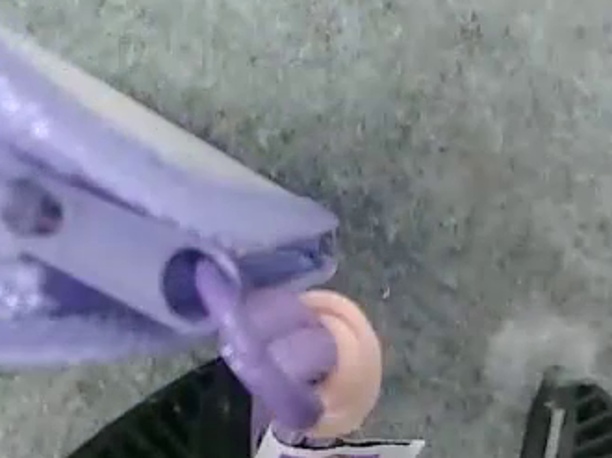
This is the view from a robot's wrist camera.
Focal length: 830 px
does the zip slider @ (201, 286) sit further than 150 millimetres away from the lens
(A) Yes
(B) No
B
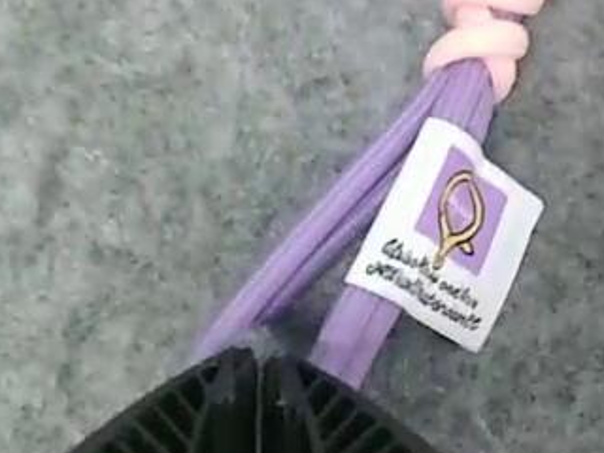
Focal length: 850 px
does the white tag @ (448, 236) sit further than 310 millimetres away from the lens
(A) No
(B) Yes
A
